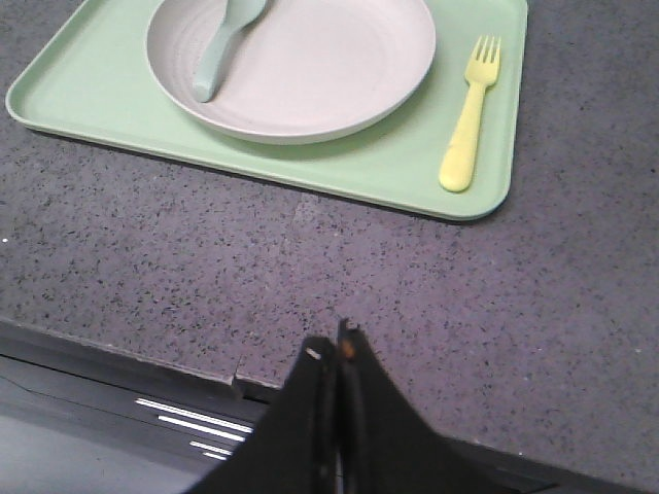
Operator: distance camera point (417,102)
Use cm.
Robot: Its depth is about 39.6 centimetres.
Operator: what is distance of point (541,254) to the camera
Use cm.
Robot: 32.5 centimetres from the camera.
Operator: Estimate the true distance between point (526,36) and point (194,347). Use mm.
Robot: approx 371 millimetres
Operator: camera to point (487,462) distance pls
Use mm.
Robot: 278 millimetres or so.
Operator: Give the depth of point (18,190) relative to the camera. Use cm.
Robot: That's 35.3 centimetres.
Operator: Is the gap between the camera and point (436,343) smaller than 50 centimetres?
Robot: yes
